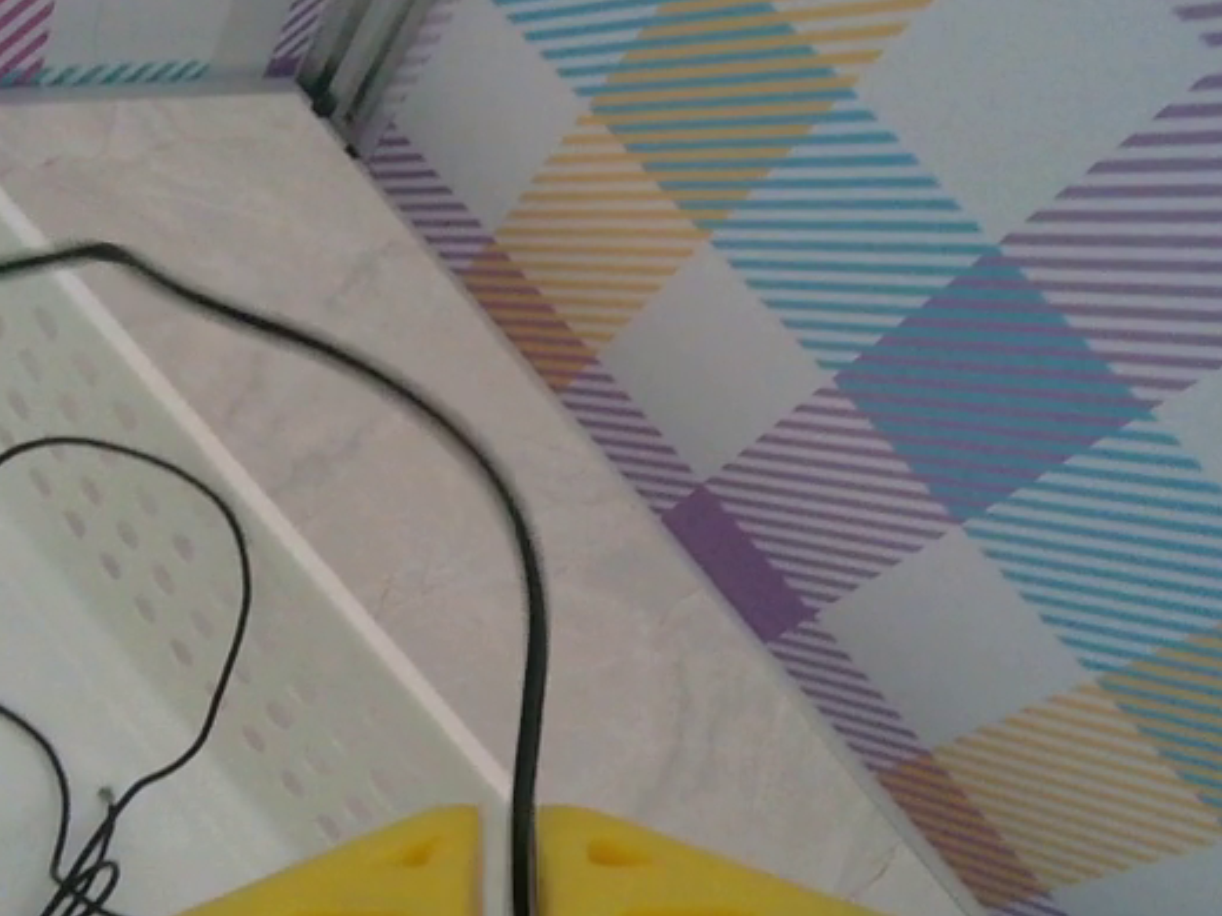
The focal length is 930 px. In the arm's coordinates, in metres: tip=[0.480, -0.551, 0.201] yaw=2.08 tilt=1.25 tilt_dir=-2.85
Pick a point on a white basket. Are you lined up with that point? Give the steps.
White basket: at (45, 337)
Where the gripper would land, going straight down: below the picture
Error right in the picture ~ -0.069 m
Error up in the picture ~ 0.139 m
Picture right, in the arm's axes = (cos(yaw), sin(yaw)) = (cos(2.08), sin(2.08)) = (-0.487, 0.873)
Picture up, in the arm's axes = (-sin(yaw), cos(yaw)) = (-0.873, -0.487)
Move = error right * picture right + error up * picture up = -0.069 * (-0.487, 0.873) + 0.139 * (-0.873, -0.487) = (-0.088, -0.128) m
Goal = tip + move = (0.480, -0.551) + (-0.088, -0.128) = (0.392, -0.679) m
Distance to move = sqrt((-0.088)**2 + (-0.128)**2) = 0.155 m
Lined up (within 0.02 m)? 0.155 >= 0.02, so no
